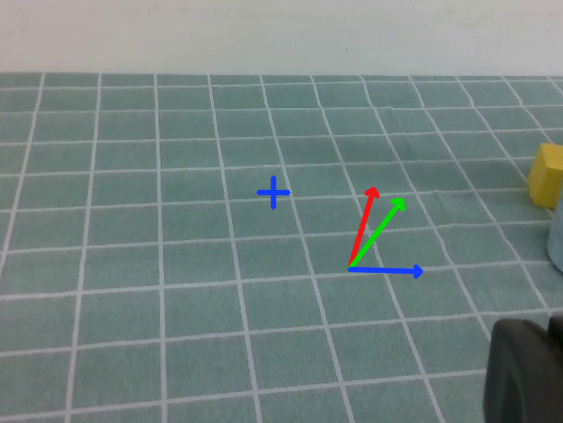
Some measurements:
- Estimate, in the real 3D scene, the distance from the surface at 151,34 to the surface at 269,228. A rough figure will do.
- 24cm.
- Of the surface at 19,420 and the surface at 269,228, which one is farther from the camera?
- The surface at 269,228.
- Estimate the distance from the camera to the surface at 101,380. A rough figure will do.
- 35cm.
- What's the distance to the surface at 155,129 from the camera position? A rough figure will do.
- 53cm.
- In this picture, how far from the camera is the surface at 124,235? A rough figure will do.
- 44cm.
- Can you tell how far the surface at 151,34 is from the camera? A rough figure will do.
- 58cm.
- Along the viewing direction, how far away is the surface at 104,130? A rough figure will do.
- 53cm.
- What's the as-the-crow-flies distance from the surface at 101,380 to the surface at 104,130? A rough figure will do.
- 24cm.
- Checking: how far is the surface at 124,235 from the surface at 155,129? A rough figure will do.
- 13cm.
